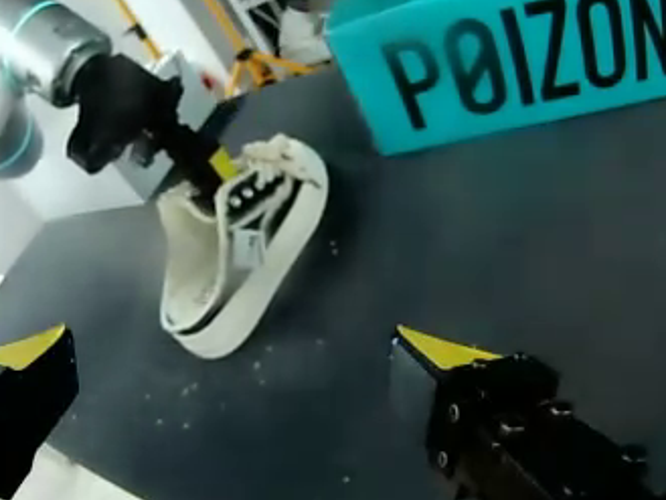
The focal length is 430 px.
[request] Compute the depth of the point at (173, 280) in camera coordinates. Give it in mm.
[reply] 380 mm
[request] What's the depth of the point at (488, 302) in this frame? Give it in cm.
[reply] 30.2 cm
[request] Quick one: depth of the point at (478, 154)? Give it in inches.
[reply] 15.8 in
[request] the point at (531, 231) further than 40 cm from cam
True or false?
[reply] false
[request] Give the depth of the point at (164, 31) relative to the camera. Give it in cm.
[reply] 214.7 cm
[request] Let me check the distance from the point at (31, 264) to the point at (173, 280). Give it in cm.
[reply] 51.6 cm
